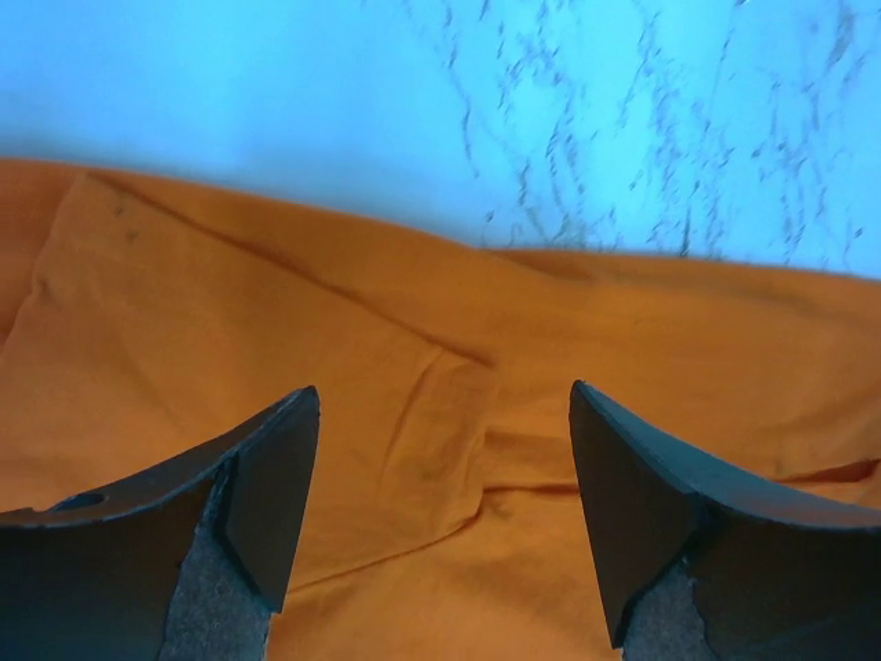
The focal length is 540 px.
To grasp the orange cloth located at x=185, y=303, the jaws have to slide left.
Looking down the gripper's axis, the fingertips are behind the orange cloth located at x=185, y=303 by 38 mm.
